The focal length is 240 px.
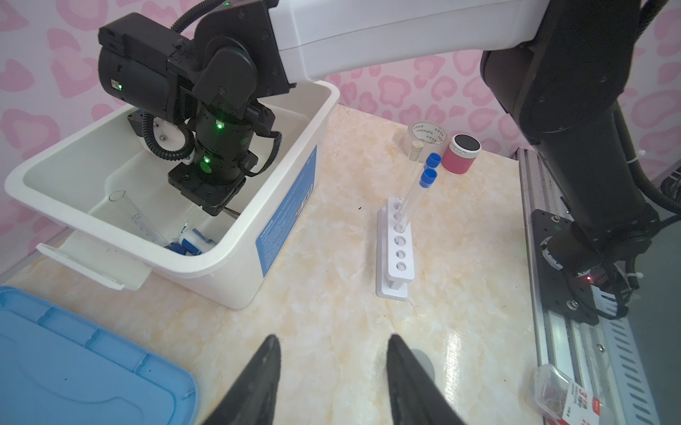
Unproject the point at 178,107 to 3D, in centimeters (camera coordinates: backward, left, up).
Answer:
(-22.1, 14.2, 9.1)

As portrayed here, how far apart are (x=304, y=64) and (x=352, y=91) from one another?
0.585m

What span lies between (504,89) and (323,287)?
302mm

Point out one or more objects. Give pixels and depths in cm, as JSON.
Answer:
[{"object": "white bin", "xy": [228, 287], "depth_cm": 25.5}, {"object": "rack", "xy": [396, 253], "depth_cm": 34.5}]

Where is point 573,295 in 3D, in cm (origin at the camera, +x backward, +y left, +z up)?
(-36.3, -37.1, -11.9)

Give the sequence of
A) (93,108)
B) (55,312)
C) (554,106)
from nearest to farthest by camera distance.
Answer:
(554,106), (55,312), (93,108)

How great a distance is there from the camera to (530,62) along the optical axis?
165mm

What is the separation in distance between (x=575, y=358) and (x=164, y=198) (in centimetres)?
62.8

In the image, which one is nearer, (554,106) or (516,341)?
(554,106)

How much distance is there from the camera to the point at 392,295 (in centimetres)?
34.7

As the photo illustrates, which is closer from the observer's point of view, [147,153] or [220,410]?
[220,410]

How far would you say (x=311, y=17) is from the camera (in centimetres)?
15.8

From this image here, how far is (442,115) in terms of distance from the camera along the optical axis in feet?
2.113

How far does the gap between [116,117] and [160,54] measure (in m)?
0.155

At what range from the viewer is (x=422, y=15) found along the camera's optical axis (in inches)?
6.06

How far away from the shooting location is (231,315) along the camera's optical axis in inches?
12.84

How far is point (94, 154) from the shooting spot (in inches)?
10.82

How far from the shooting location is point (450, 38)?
161 mm
